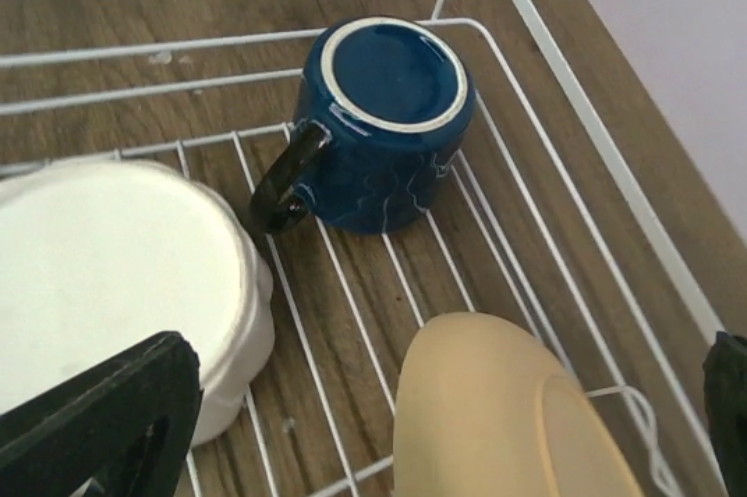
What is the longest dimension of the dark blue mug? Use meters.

0.11 m

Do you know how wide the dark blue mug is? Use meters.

0.08 m

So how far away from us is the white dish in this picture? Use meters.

0.21 m

